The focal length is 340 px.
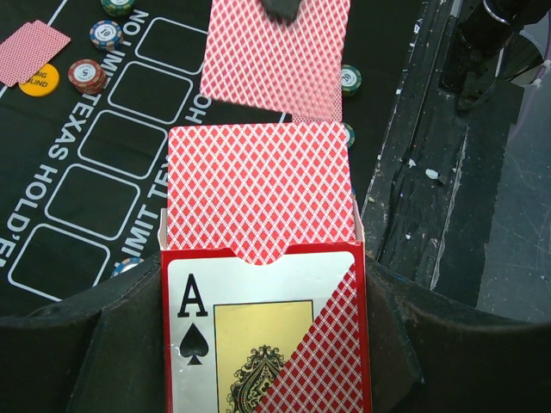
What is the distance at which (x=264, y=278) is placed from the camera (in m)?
0.105

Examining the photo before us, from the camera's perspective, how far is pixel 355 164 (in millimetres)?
423

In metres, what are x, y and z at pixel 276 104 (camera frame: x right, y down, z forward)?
(0.004, -0.050, 0.160)

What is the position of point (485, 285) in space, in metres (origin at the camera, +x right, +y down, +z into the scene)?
(0.255, 0.089, 0.392)

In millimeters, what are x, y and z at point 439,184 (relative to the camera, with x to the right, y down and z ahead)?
(216, -31, 426)

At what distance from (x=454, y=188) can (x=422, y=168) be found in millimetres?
46

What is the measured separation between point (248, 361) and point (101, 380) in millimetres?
44

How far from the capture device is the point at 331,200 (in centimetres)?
11.3

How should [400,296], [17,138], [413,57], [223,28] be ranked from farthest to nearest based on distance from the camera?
[413,57], [17,138], [223,28], [400,296]

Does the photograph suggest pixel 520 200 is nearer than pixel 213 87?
No

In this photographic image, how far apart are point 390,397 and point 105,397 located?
0.070 metres

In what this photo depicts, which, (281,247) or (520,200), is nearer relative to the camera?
(281,247)

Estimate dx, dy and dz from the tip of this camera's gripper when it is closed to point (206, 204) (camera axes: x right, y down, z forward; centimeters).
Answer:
(-1.9, -2.0, -3.7)

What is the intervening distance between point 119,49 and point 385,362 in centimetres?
49.7

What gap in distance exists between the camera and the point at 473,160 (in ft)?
1.430

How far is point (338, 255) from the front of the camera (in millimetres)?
106

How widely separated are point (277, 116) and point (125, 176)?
203 mm

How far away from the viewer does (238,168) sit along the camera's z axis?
0.116m

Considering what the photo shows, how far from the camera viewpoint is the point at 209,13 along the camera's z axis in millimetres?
474

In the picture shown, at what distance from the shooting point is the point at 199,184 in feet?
0.374

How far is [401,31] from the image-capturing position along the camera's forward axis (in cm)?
48.6

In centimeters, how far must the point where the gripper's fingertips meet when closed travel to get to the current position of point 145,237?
27.3

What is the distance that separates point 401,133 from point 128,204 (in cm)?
35.5

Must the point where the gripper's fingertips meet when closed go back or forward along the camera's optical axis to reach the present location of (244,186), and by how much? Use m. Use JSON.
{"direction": "back", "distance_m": 0.035}

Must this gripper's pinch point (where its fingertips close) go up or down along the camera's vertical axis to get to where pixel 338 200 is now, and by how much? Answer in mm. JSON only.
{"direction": "up", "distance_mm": 21}

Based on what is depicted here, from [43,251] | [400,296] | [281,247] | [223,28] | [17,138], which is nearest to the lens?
[400,296]
